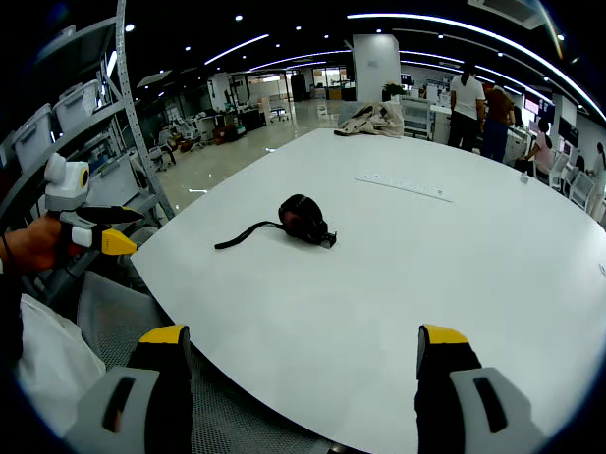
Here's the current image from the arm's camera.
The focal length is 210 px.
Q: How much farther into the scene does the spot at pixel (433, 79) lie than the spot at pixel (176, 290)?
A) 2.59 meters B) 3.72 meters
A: B)
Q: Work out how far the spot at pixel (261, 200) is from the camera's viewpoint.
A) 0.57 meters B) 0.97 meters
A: A)
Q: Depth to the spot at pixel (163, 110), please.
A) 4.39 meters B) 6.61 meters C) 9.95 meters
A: A)
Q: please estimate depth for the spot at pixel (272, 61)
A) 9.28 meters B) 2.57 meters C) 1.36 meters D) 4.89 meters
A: D)
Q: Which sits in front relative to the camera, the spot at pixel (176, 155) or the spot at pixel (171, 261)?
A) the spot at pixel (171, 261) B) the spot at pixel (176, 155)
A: A)
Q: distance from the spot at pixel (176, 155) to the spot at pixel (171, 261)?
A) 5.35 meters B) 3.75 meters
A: A)
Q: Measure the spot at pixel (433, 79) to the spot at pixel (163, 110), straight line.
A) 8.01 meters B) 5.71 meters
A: A)
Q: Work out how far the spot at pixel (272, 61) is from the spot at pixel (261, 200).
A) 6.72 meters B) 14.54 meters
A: A)
